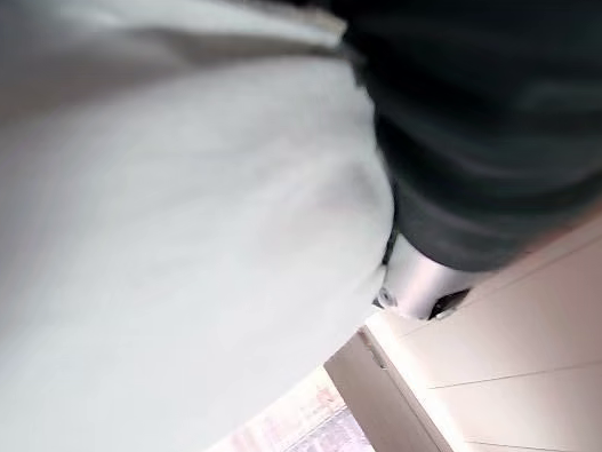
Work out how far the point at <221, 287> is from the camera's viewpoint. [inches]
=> Roughly 4.5 in
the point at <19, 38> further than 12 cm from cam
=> No
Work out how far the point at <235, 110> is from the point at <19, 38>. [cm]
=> Roughly 4.3 cm
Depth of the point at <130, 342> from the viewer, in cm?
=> Roughly 10.4 cm
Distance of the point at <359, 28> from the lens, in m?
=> Roughly 0.080 m
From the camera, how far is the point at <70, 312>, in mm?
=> Roughly 89 mm
